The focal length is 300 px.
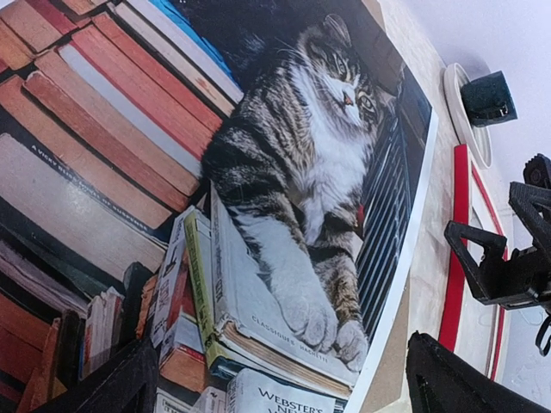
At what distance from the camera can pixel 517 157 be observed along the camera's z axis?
60.1 cm

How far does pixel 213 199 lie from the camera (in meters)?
0.127

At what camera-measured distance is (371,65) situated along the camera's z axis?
0.237m

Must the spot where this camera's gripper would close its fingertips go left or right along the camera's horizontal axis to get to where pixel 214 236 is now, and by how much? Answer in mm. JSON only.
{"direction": "left", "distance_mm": 27}

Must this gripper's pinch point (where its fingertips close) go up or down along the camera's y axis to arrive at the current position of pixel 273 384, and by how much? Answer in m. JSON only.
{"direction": "down", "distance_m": 0.034}

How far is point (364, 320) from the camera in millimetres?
177

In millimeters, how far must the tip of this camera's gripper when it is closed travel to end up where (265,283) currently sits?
45

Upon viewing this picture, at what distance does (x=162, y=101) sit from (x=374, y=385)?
0.695 feet

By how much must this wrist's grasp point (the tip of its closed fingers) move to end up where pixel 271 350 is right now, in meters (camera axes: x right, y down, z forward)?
(-0.003, 0.017, 0.038)

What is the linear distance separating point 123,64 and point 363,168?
0.158 meters

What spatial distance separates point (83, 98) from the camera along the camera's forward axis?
0.095 meters

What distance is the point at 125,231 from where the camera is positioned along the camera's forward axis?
101mm

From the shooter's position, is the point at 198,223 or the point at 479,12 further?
the point at 479,12

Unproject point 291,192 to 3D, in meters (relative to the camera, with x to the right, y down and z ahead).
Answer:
(0.008, -0.007, 0.155)

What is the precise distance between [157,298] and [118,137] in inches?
2.47

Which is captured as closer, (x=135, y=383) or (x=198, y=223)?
(x=135, y=383)

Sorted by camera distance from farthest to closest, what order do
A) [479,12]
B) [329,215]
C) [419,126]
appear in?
[479,12] > [419,126] > [329,215]

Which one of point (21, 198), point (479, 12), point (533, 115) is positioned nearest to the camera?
point (21, 198)

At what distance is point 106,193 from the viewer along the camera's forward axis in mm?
98

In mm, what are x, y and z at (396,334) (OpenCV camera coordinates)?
(89, 94, 200)

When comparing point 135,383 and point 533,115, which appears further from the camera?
point 533,115

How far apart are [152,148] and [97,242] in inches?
1.66

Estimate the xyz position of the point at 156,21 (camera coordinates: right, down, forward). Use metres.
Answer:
(-0.057, -0.087, 0.118)

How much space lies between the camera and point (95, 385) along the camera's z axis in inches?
2.37

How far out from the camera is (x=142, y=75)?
0.112m

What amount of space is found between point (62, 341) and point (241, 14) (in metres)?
0.182

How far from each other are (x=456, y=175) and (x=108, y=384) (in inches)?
16.14
